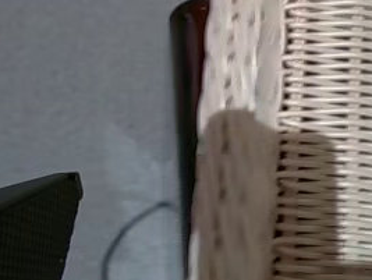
* **camera proximity point (330, 163) vs the basket wall @ (238, 219):** The basket wall @ (238, 219)
* **depth reading for point (319, 35):** 23.2 centimeters
* **point (155, 183) depth estimate:** 60.7 centimeters
* **point (157, 140) camera range:** 61.7 centimeters
* **distance camera to point (38, 18):** 67.1 centimeters
